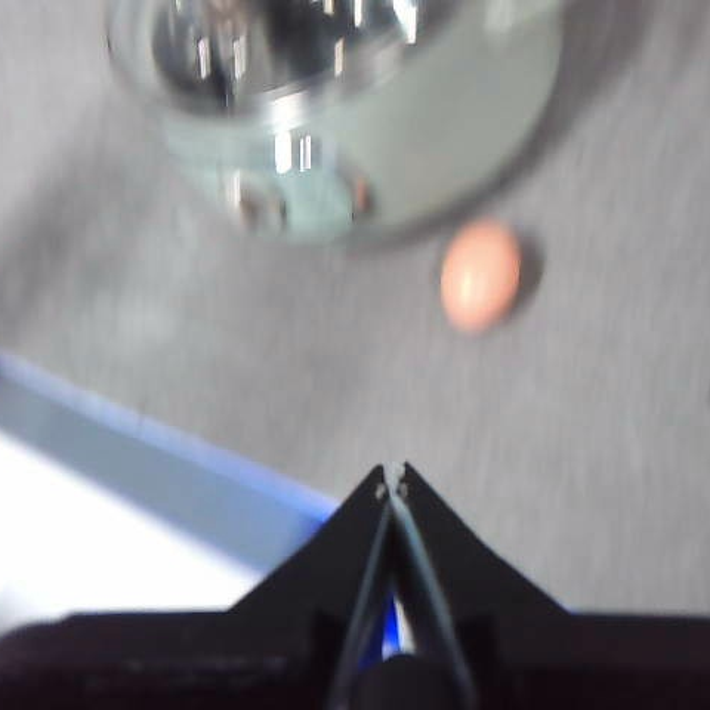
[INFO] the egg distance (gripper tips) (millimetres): 242
